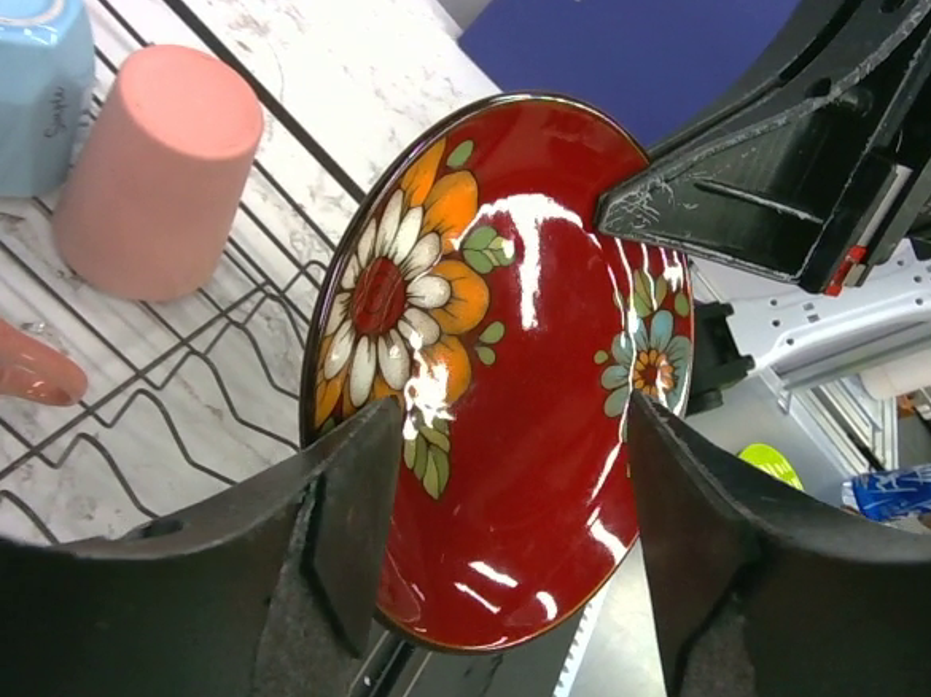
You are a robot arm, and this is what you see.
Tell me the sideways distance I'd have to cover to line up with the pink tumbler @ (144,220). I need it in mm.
179 mm left

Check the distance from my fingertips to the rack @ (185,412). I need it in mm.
about 294 mm

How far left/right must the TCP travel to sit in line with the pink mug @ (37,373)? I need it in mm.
203 mm left

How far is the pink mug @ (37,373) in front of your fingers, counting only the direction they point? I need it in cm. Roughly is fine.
about 7 cm

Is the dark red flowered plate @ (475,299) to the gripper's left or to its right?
left

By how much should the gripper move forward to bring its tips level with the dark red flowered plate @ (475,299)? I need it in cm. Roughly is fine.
about 3 cm

